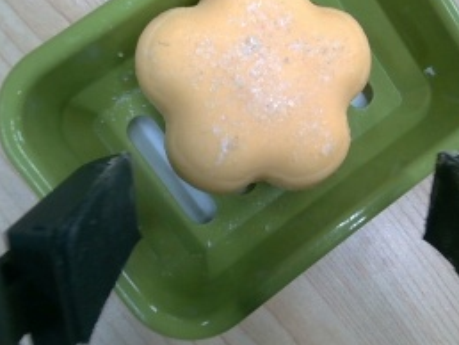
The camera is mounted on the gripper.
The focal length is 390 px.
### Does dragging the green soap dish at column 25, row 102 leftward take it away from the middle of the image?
yes

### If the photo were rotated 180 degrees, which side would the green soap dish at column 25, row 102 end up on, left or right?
right

